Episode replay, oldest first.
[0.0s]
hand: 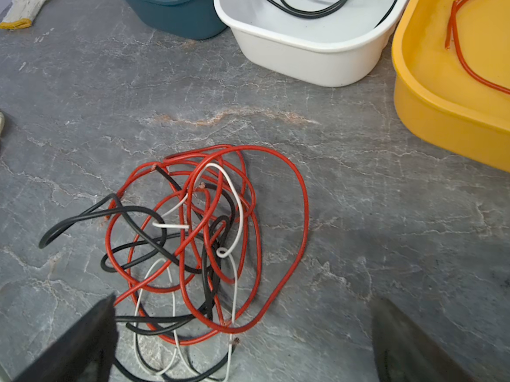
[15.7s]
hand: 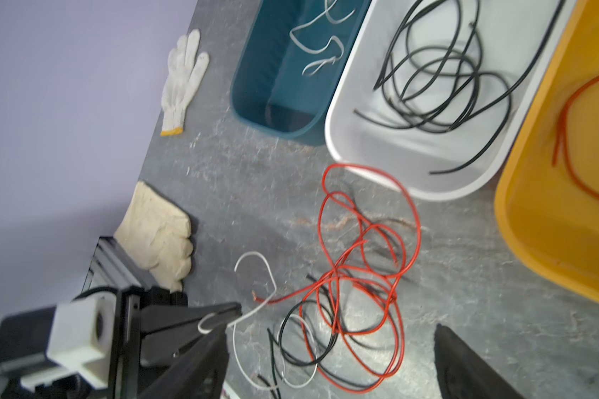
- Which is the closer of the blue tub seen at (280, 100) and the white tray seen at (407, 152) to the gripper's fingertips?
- the white tray
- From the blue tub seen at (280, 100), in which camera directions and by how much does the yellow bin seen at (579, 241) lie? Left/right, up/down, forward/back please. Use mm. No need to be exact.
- right by 285 mm, down by 178 mm, back by 169 mm
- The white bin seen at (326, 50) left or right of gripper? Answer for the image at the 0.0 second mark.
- right
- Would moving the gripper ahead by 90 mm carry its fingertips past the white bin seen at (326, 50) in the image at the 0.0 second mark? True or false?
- false
